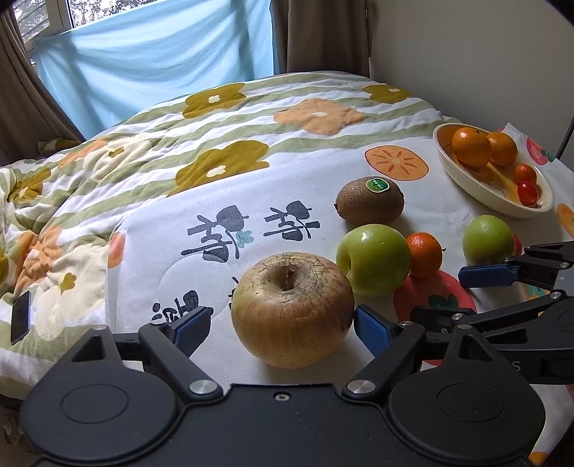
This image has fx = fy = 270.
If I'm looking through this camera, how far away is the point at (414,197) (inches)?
~10.4 inches
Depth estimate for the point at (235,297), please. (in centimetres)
~13.1 centimetres
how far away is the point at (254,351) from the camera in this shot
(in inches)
~5.1 inches
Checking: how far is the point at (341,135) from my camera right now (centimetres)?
~70.4 centimetres
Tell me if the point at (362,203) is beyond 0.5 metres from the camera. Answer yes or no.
No
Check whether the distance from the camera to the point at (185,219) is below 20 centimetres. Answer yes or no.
No
